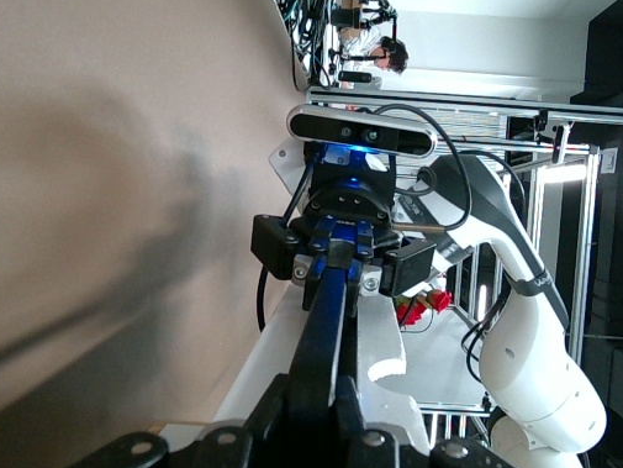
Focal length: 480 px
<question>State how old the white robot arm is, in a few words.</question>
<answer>Can't tell from the photo</answer>
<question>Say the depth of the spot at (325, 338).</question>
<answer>16 cm.</answer>
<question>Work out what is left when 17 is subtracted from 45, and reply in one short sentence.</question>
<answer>Subtracting 17 from 45 leaves 28.</answer>
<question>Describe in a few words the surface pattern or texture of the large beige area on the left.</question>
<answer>Plain and smooth, with blurry shadows</answer>
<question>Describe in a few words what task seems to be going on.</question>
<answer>Robot arms being operated or tested</answer>
